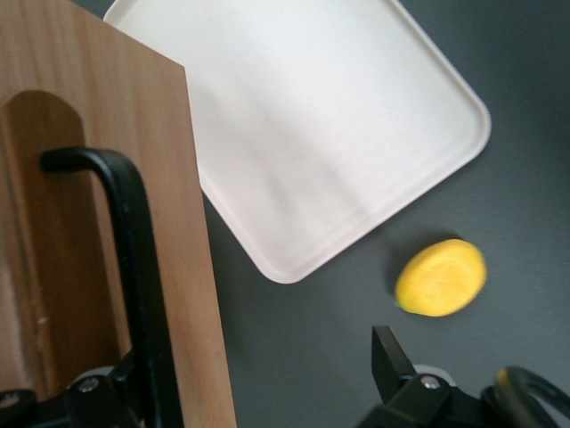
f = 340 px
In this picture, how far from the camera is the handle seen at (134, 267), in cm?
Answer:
10.5 cm
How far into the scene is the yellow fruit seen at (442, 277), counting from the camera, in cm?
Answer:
29.9 cm
